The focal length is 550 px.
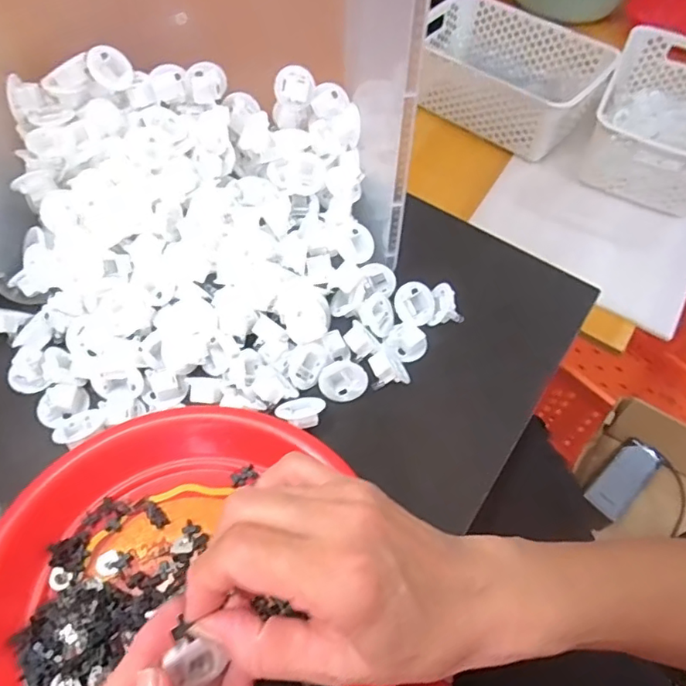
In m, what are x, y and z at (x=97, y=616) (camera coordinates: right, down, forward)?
(-0.136, 0.152, 0.301)

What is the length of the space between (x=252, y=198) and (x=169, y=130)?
0.269 feet

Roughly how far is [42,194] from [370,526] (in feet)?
1.20

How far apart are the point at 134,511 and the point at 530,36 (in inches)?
39.55

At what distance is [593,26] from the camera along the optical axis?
3.742 ft

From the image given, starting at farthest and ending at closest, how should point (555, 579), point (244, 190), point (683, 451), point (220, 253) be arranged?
point (683, 451) > point (244, 190) > point (220, 253) > point (555, 579)

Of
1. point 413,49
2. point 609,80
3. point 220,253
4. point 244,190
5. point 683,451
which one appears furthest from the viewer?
point 609,80

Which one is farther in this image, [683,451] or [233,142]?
[683,451]

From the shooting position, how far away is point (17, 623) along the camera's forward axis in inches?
11.78

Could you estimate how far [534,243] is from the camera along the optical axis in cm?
86.1

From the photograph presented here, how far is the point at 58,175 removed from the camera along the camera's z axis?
42.3cm

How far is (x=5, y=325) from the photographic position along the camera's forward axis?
396 mm

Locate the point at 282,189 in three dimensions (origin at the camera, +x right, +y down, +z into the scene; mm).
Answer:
(-50, -127, 462)

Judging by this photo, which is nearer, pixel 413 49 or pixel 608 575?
pixel 608 575

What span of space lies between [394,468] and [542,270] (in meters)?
0.21

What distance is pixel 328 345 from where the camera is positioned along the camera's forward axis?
401 millimetres

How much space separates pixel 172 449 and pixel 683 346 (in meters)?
1.25

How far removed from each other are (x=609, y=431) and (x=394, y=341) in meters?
0.57

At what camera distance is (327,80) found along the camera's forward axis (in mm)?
461

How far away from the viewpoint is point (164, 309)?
1.321 feet

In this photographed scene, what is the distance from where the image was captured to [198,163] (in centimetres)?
45.9

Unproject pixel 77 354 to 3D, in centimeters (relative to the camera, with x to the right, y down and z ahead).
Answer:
(-18.2, 0.8, 37.9)

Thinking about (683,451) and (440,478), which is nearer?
(440,478)
